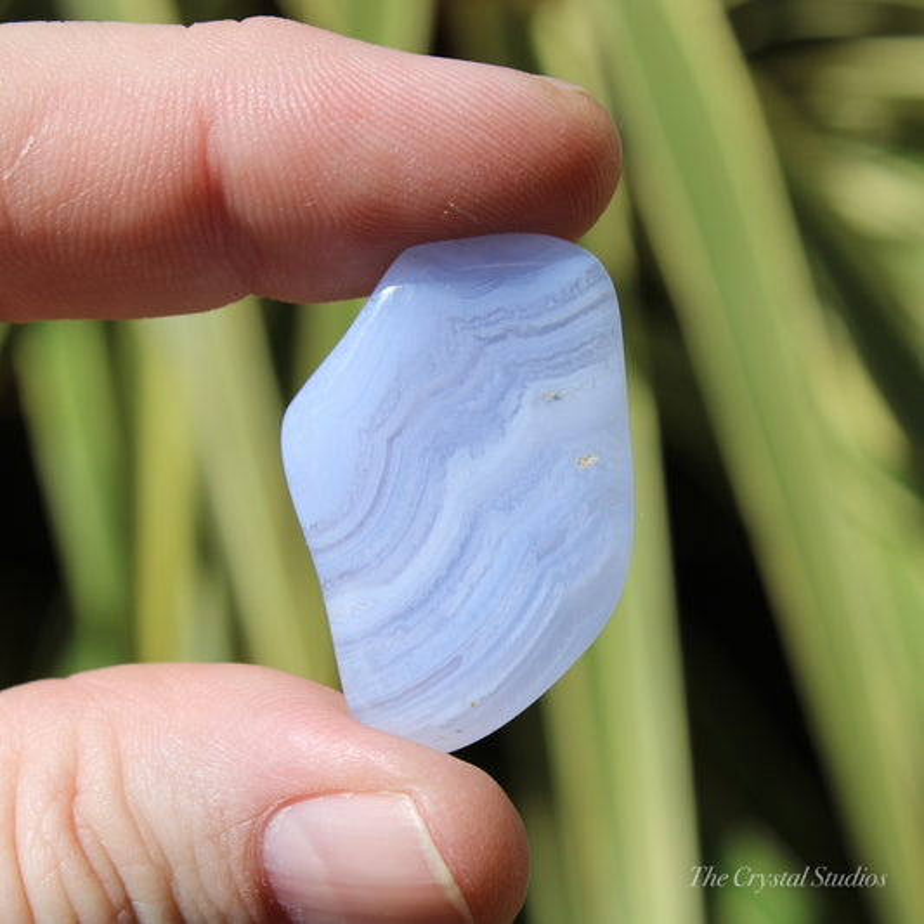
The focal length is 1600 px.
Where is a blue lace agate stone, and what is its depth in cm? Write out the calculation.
Location: (467, 481)
Endpoints: (432, 744), (501, 234)
Span in pixels = √((501 − 432)² + (744 − 234)²) = 515 px
Physical span ≈ 3.4 cm
Depth = focal length × physical span / span in pixels = 1600 × 3.4 / 515 = 10.6 cm
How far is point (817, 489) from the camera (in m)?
0.139
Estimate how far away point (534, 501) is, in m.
0.106
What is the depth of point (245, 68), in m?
0.119
